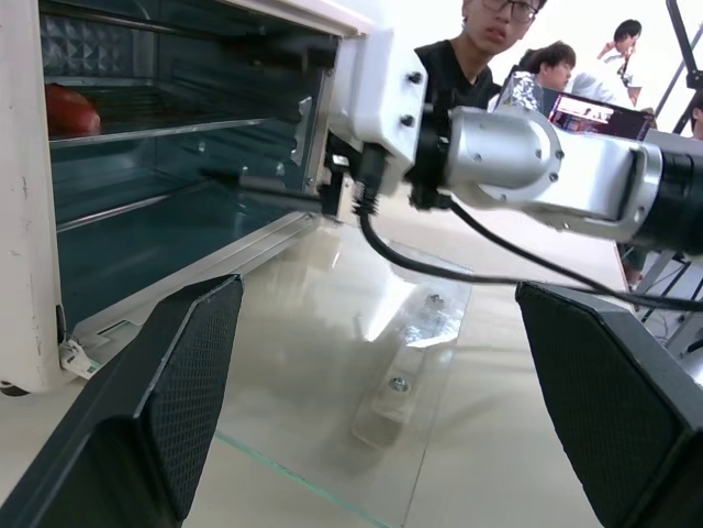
measured depth of the point at [296, 167] - 15 inches.
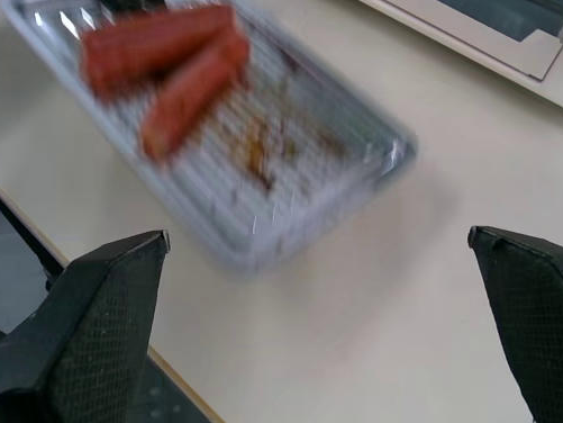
measured depth of the point at [512, 234] - 4 inches.
